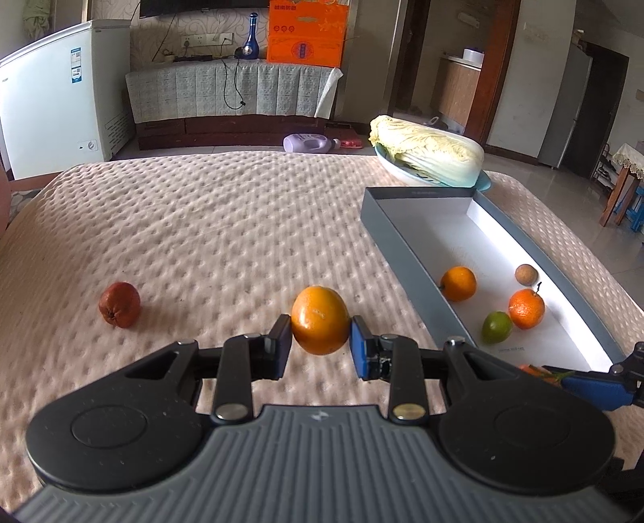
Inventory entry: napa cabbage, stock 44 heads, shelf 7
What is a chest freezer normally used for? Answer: It is normally used for keeping food frozen.
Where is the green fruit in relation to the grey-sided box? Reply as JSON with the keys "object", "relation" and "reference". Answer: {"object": "green fruit", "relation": "in", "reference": "grey-sided box"}
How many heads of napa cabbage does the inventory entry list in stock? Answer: The entry lists 44 heads in stock.
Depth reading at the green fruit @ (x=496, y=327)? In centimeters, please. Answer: 20.8 cm.
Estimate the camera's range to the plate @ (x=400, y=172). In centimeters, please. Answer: 39.5 cm.
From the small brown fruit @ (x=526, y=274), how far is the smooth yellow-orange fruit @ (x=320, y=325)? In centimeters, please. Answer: 26.1 cm.
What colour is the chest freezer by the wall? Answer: The chest freezer is white.
